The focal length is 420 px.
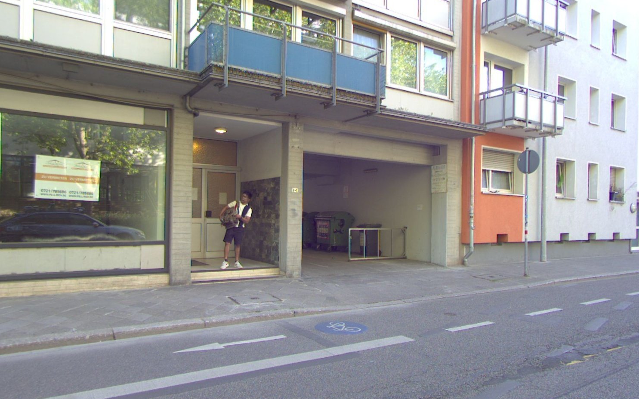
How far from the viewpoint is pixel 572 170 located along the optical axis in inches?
634

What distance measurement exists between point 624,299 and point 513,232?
223 inches

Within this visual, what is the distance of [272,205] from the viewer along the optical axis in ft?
32.5

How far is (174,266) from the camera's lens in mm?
7895

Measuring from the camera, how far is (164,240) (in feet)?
26.0

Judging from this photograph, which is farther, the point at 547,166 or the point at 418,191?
the point at 547,166

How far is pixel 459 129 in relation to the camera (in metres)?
11.7

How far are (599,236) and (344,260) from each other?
38.9 ft

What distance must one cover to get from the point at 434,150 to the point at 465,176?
116 centimetres

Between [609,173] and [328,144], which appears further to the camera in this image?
[609,173]

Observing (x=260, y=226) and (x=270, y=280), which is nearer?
(x=270, y=280)

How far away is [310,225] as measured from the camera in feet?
54.3

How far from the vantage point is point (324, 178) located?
17.0 metres

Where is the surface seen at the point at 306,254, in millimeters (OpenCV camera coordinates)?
(-416, 1648, 13083)

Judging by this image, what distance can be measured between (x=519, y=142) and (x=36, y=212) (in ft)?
64.5

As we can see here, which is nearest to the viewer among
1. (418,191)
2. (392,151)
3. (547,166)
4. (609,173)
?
(392,151)

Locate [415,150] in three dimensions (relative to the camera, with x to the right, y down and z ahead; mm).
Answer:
(2732, -1365, 12567)

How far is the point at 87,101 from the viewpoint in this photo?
284 inches

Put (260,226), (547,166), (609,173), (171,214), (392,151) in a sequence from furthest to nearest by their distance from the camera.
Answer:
(609,173) → (547,166) → (392,151) → (260,226) → (171,214)

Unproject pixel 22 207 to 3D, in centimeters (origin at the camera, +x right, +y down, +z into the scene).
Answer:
(-1321, 35, 1784)

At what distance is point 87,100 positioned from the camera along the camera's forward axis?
7.20 metres

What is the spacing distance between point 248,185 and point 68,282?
5.05 m

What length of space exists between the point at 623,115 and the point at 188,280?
18.8m
